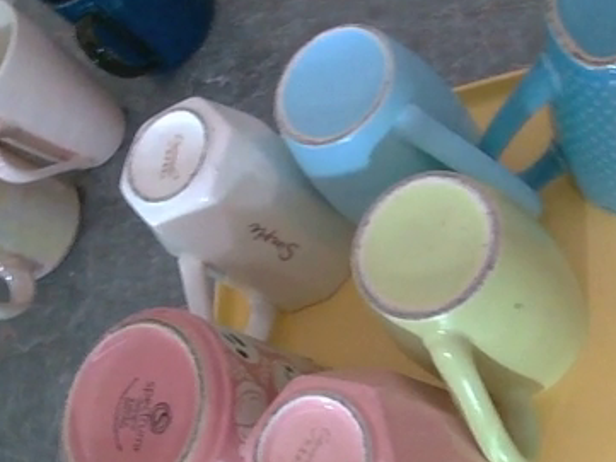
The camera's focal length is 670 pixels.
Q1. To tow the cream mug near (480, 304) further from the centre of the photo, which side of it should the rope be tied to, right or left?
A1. right

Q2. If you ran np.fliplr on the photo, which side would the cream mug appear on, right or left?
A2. left

